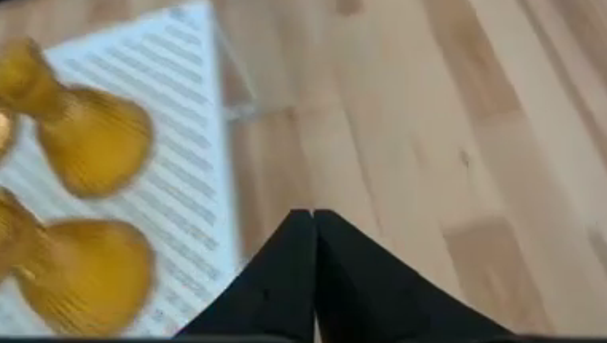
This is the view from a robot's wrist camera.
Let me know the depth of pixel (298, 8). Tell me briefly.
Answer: From where the picture was taken, pixel (298, 8) is about 0.54 m away.
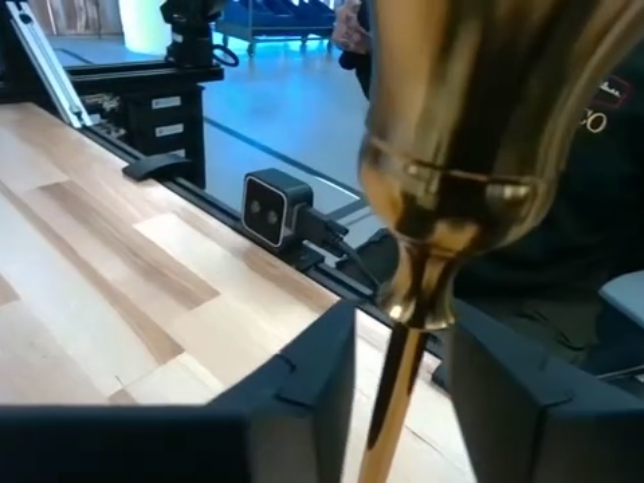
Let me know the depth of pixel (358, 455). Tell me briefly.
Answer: From where the picture was taken, pixel (358, 455) is about 0.21 m away.
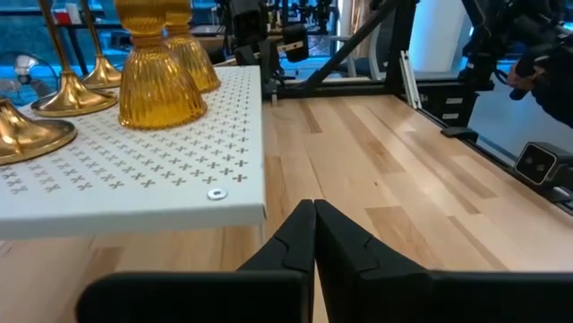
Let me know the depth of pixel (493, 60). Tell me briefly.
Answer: From where the picture was taken, pixel (493, 60) is about 0.76 m away.
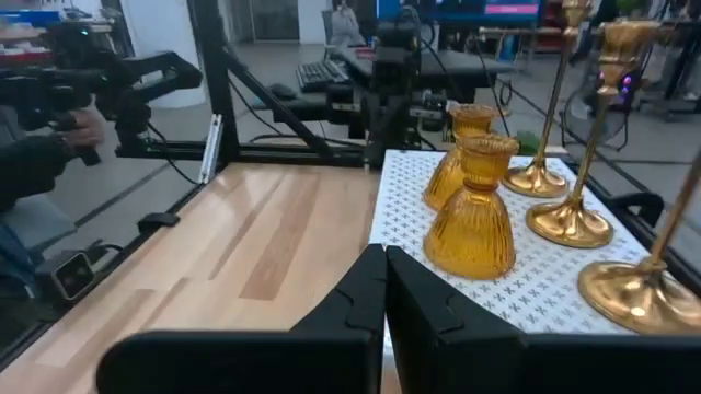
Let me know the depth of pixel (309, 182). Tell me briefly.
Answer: From where the picture was taken, pixel (309, 182) is about 0.69 m away.
